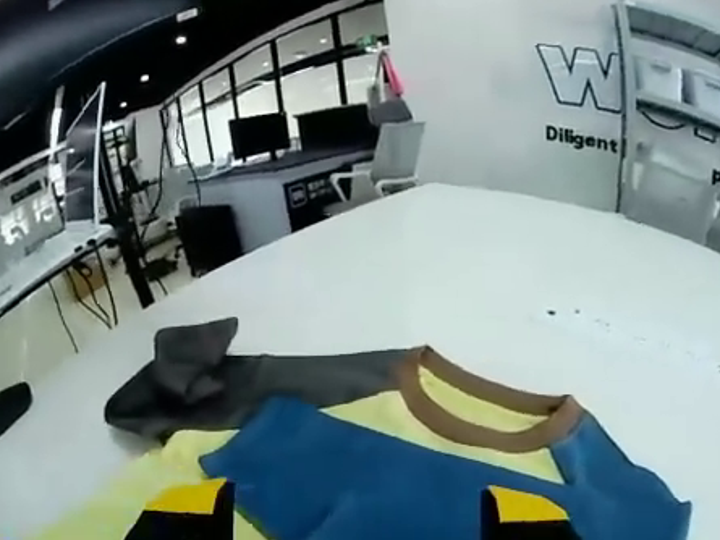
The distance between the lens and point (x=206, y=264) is 2473 mm.
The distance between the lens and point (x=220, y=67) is 4180 mm.
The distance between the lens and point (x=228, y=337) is 285 mm.
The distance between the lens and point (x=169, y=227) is 3435 mm.
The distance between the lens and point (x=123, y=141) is 2222 mm.
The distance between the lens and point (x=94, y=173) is 386 mm.
